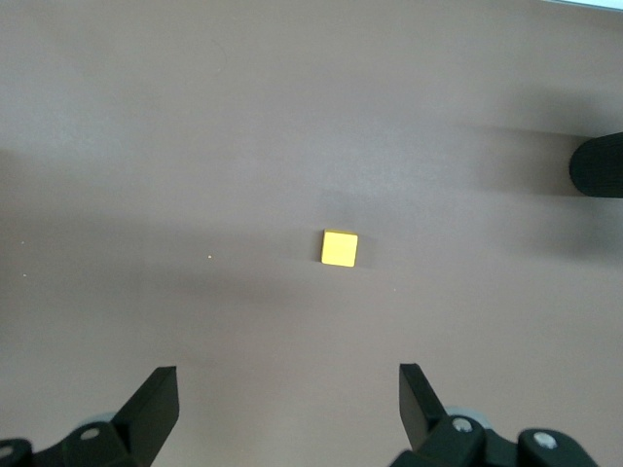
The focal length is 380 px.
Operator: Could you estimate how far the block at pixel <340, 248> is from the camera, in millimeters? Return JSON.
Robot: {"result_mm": 575}
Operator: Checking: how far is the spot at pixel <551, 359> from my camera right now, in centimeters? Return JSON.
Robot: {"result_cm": 63.9}
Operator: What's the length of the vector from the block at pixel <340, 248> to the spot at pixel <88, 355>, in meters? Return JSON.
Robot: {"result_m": 0.473}
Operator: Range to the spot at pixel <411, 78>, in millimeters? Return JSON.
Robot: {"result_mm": 595}
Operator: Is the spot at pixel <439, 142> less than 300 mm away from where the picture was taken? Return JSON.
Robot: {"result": false}
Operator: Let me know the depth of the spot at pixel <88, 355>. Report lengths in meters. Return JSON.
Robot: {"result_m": 0.643}
